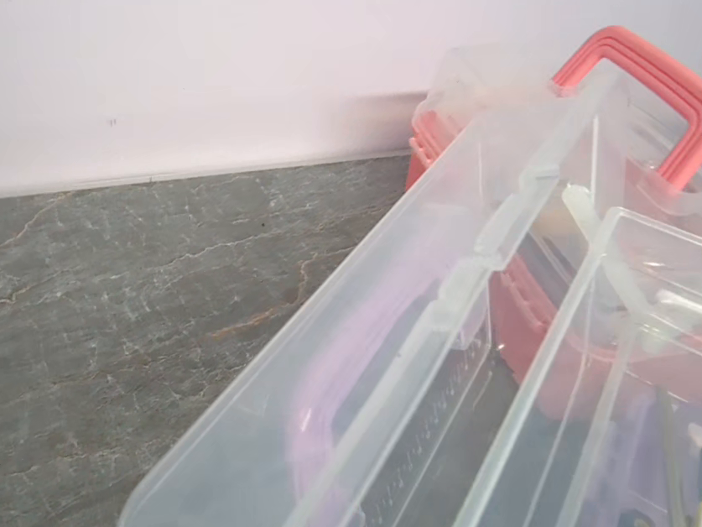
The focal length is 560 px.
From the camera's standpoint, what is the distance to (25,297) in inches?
15.47

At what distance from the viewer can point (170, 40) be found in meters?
0.492

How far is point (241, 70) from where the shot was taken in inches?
20.96

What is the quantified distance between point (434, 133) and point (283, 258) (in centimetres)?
15.8

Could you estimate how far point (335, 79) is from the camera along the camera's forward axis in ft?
1.884

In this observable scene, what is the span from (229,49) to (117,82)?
0.347 feet

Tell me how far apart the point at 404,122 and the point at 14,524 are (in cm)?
50.8

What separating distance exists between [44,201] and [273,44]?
24.9 cm

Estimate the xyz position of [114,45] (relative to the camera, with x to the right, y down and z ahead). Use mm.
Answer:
(-205, -177, 474)

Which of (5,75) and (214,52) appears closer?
(5,75)

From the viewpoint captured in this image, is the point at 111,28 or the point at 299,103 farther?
the point at 299,103

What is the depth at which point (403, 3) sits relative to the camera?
561 mm

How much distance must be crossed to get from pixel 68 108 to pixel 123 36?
0.258ft

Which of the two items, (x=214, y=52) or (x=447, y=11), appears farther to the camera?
(x=447, y=11)

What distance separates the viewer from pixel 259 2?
508 millimetres

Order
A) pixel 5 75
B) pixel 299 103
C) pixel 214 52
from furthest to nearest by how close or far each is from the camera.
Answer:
pixel 299 103 → pixel 214 52 → pixel 5 75

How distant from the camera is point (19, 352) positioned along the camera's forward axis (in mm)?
356

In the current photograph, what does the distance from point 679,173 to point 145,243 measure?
372 mm

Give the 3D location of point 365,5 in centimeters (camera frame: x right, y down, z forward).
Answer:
(0.7, -21.8, 54.8)

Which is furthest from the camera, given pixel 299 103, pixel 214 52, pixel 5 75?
pixel 299 103

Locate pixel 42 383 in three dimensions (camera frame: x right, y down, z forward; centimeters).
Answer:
(-20.6, 7.5, 34.2)

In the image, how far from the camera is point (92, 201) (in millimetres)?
486

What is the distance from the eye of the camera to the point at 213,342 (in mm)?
393
